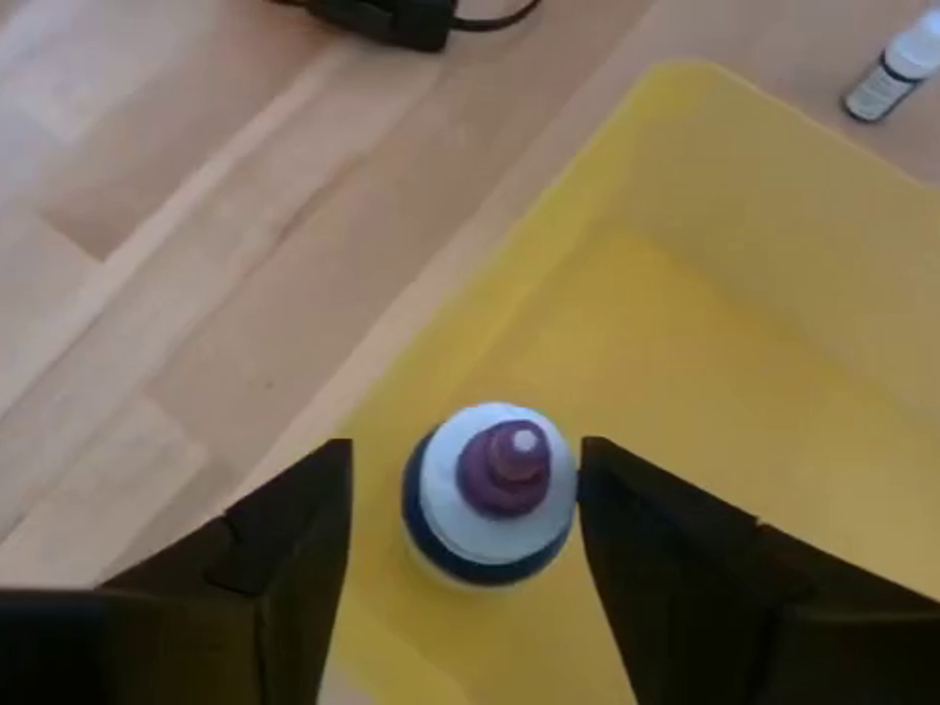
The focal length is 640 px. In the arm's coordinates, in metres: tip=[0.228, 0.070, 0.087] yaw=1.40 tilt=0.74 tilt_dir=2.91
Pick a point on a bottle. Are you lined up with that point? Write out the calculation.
Bottle: pixel (913, 59)
Spot straight below the gripper: (447, 471)
Offset right in the picture: about 0.184 m
Offset up in the picture: about 0.165 m
Picture right, in the arm's axes = (cos(yaw), sin(yaw)) = (cos(1.40), sin(1.40)) = (0.170, 0.985)
Picture up, in the arm's axes = (-sin(yaw), cos(yaw)) = (-0.985, 0.170)
Move = offset right * picture right + offset up * picture up = 0.184 * (0.170, 0.985) + 0.165 * (-0.985, 0.170) = (-0.131, 0.209) m
New position = tip + move = (0.228, 0.070) + (-0.131, 0.209) = (0.097, 0.279) m
Length of the move = sqrt((-0.131)^2 + 0.209^2) = 0.247 m
Lined up (within 0.02 m)? 0.247 >= 0.02, so no
